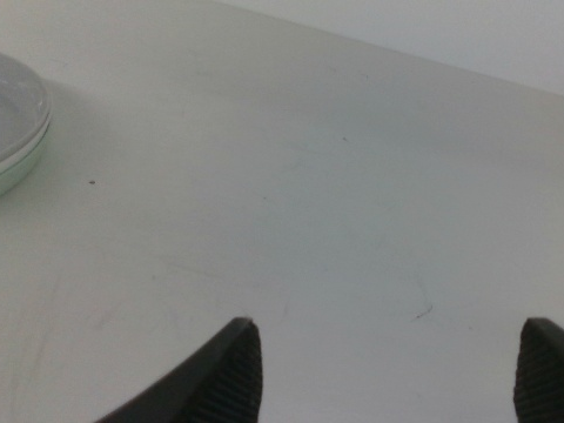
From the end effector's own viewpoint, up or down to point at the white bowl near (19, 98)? up
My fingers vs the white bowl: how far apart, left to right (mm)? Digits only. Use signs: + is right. -241
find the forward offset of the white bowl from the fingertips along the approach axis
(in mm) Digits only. 262
